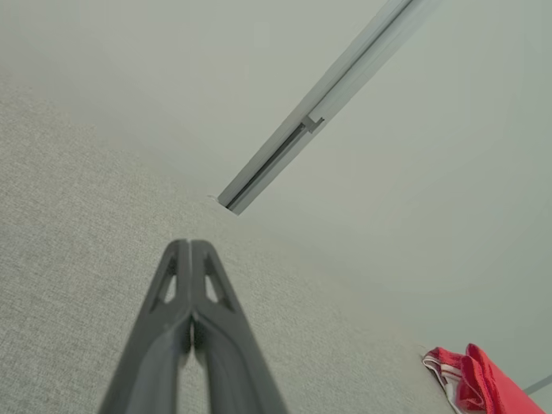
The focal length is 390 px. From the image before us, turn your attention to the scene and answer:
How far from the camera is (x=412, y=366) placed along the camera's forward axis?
0.52 m

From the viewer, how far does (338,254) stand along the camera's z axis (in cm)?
92.5

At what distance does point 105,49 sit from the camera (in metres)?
0.66

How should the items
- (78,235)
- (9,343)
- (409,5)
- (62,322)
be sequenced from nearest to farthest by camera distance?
(9,343)
(62,322)
(78,235)
(409,5)

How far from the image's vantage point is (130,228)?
0.30 meters

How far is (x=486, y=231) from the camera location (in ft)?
3.08

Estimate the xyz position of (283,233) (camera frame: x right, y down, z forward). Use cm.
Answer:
(1.2, 6.0, 88.4)

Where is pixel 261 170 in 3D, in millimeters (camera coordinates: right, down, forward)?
(-34, -75, 825)

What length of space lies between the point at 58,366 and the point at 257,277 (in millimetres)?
237

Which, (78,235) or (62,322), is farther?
(78,235)

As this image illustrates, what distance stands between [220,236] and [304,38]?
45.2 centimetres

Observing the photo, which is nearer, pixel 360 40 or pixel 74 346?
pixel 74 346

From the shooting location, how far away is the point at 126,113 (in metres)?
0.72

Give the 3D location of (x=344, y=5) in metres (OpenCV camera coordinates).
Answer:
(0.110, -0.337, 0.691)

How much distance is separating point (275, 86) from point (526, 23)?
1.413ft

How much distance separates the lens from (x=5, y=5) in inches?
23.54

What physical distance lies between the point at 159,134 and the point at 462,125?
582 mm

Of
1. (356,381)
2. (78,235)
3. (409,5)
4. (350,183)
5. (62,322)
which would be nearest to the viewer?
(62,322)

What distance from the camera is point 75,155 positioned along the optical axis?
13.03 inches

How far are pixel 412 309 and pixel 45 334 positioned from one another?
972 mm

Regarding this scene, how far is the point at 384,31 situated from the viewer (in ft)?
2.38

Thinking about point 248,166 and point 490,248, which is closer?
point 248,166

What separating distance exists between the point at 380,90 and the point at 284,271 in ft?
1.50
